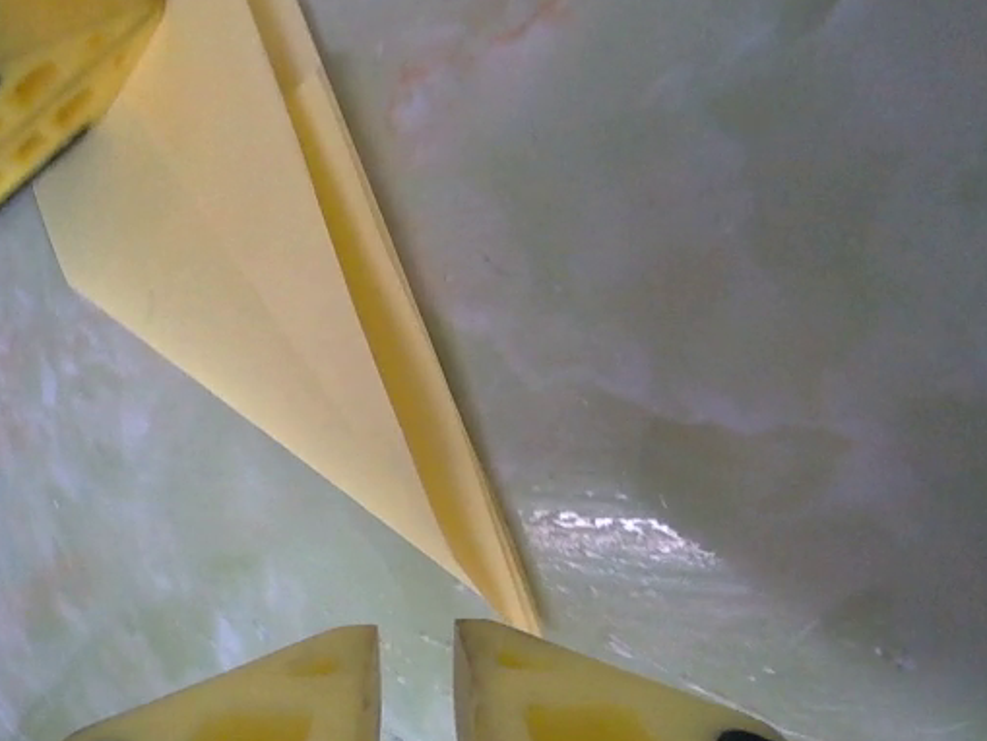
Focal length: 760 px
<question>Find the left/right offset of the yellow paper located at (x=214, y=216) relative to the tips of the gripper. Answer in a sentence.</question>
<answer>Compared with the fingertips, the yellow paper located at (x=214, y=216) sits off to the side by 4 cm left.</answer>
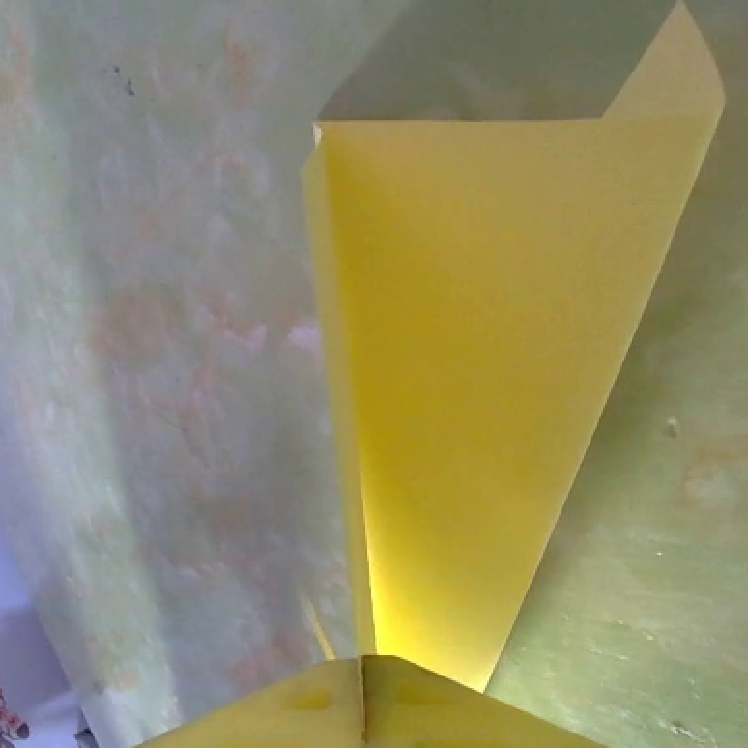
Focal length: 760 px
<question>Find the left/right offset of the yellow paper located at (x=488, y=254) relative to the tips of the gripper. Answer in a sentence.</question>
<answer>Compared with the fingertips, the yellow paper located at (x=488, y=254) sits off to the side by 2 cm right.</answer>
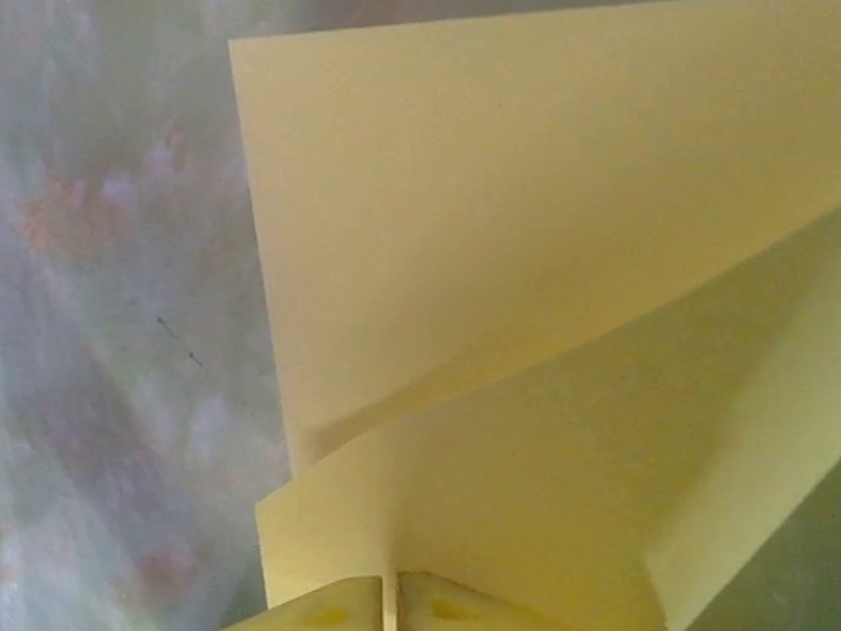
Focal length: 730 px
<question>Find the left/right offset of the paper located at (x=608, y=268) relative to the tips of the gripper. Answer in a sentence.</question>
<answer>Compared with the fingertips, the paper located at (x=608, y=268) sits off to the side by 2 cm right.</answer>
